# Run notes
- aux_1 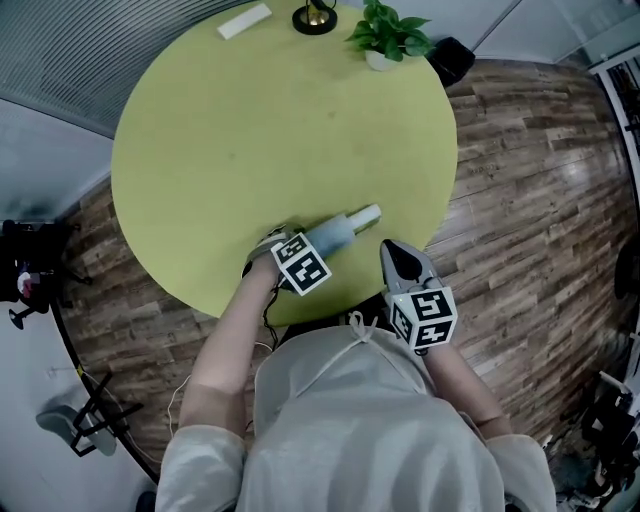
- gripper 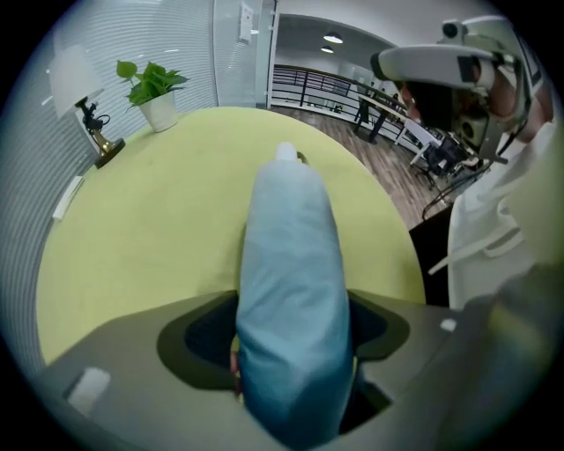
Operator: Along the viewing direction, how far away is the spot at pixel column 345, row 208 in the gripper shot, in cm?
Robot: About 16.5 cm.
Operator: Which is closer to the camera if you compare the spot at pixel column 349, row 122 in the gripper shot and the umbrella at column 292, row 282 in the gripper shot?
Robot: The umbrella at column 292, row 282 in the gripper shot.
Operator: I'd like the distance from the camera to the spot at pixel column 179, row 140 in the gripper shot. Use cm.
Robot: About 21.8 cm.
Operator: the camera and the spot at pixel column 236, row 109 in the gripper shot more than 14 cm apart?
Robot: Yep.
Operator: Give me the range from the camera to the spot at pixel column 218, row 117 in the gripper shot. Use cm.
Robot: About 28.8 cm.
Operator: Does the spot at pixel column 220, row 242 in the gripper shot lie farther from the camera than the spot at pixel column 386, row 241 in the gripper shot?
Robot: Nope.
